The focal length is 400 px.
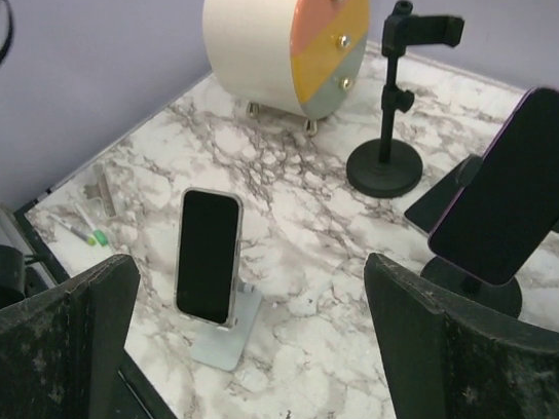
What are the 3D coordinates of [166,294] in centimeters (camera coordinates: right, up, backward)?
(-15.9, -12.0, -56.4)

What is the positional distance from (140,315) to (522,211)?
1.543 ft

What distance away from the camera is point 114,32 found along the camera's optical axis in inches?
28.83

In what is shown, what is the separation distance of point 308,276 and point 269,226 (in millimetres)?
104

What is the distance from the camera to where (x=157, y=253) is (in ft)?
1.999

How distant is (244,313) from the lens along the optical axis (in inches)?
20.32

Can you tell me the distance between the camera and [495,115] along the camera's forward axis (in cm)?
65.2

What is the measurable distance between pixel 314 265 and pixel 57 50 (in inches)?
22.47

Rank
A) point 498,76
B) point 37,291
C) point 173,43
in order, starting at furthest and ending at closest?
point 173,43, point 498,76, point 37,291

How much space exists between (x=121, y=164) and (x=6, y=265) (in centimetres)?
30.5

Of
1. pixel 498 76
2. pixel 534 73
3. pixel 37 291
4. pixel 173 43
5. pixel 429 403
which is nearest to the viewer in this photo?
pixel 429 403

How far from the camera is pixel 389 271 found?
0.120m

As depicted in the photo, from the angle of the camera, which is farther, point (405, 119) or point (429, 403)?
point (405, 119)

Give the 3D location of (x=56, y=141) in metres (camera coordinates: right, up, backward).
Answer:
(-0.428, 0.131, -0.752)

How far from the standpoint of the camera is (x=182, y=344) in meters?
0.515

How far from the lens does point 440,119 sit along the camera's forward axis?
0.668 metres

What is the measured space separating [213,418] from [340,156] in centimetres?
42.2

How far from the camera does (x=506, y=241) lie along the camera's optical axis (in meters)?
0.316

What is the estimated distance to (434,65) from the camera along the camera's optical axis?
2.470ft

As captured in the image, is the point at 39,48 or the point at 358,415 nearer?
the point at 358,415

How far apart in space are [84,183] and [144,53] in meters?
0.287

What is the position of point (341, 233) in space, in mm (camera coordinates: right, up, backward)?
(87, -34, -572)

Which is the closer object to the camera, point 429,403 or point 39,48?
point 429,403
